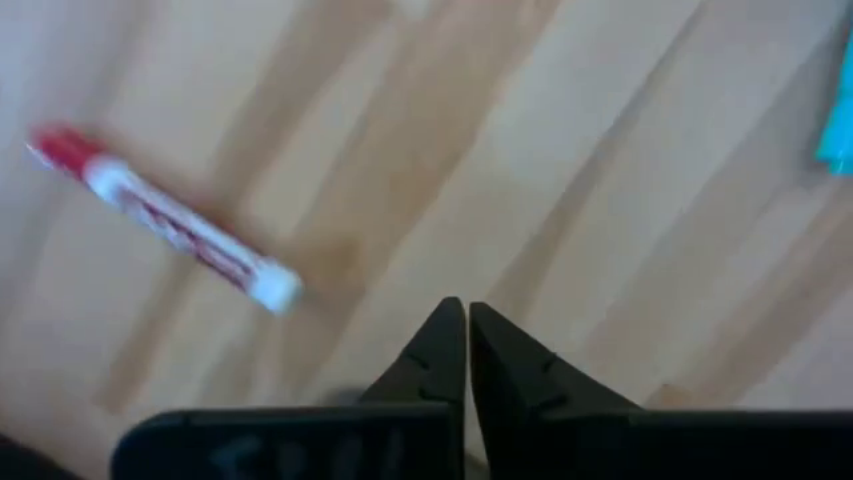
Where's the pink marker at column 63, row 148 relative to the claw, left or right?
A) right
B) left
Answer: B) left
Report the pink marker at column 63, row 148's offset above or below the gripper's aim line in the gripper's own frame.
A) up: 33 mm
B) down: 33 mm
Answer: A) up: 33 mm
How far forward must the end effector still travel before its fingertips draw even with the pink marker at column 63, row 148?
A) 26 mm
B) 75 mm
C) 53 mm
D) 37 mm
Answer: B) 75 mm
